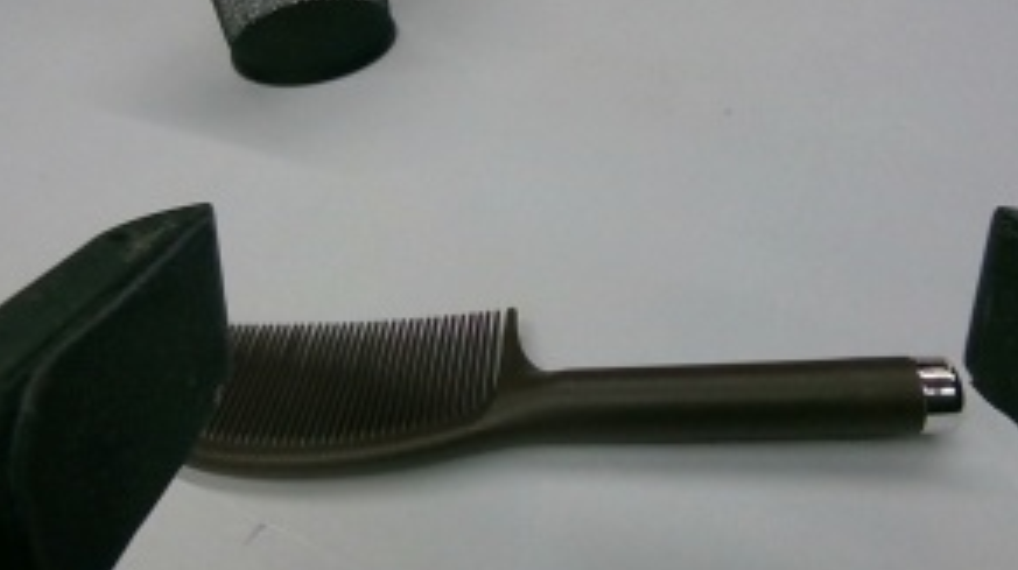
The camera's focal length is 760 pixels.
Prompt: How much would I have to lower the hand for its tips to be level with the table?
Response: The tips are 10.3 centimetres up.

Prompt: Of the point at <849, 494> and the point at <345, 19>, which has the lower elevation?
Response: The point at <849, 494> is lower.

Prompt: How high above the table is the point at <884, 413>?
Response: Its height is 1.7 centimetres.

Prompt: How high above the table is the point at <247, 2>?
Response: Its height is 4.2 centimetres.

